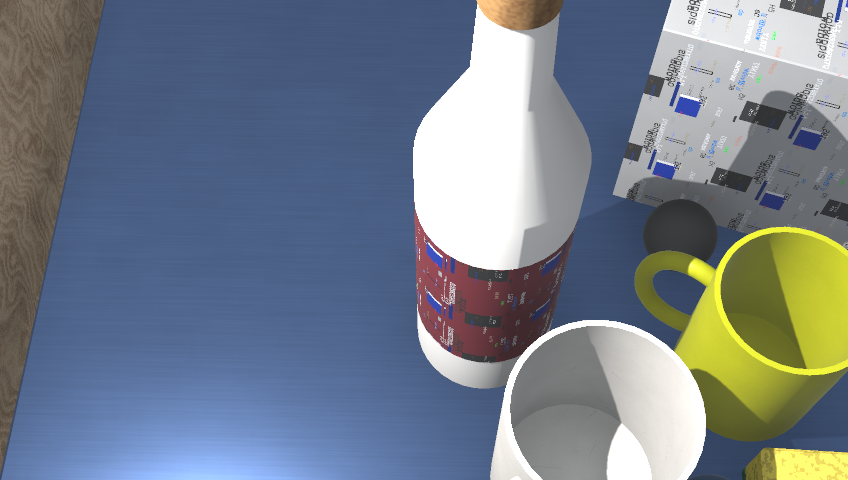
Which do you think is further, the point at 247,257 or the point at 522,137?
the point at 247,257

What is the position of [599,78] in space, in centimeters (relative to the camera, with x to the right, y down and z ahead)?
(11.7, -10.8, 69.0)

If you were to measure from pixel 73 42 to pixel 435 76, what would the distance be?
25.1 centimetres

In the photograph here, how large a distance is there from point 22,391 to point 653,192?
387mm

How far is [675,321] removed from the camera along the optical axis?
576 millimetres

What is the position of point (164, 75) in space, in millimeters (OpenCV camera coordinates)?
(-174, -110, 693)

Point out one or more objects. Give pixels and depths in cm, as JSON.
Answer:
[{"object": "ball", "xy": [681, 229], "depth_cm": 58.8}]

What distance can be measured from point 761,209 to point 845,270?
95mm

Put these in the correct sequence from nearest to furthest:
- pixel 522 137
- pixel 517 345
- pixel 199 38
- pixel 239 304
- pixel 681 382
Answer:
pixel 522 137 < pixel 681 382 < pixel 517 345 < pixel 239 304 < pixel 199 38

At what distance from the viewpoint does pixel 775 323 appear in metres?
0.598

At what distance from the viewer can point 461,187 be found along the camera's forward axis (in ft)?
1.365

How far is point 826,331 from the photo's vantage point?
555 mm

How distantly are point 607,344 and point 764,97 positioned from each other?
15.0cm

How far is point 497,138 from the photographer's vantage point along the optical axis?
396 millimetres

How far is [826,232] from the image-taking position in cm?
60.3

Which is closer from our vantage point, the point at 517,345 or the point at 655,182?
the point at 517,345

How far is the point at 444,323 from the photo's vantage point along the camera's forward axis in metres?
0.526

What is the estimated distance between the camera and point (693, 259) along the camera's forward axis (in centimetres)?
52.5
